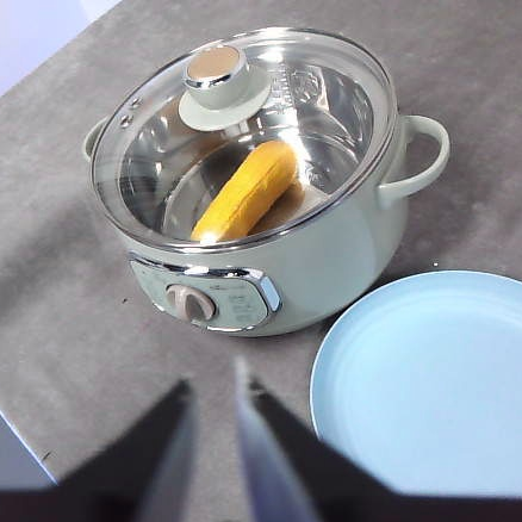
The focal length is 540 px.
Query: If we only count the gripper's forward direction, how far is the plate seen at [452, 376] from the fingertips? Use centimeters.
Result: Roughly 22.9 cm.
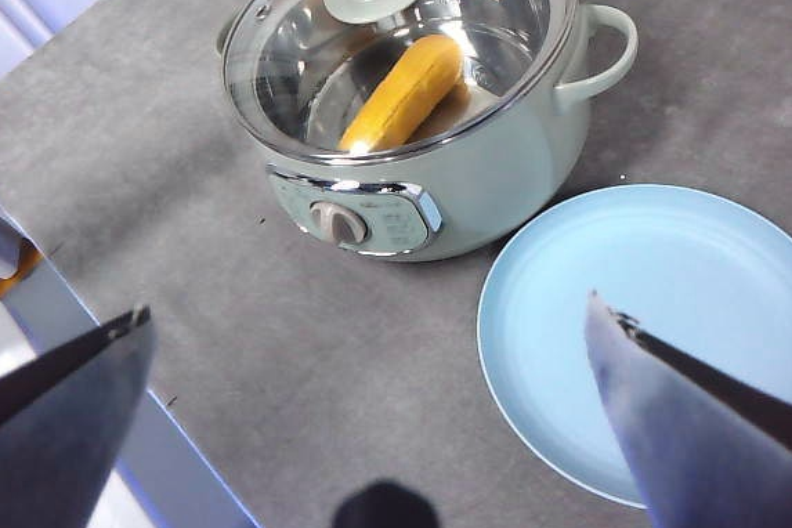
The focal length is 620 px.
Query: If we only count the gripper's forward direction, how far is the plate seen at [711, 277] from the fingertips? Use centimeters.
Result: Roughly 23.6 cm.
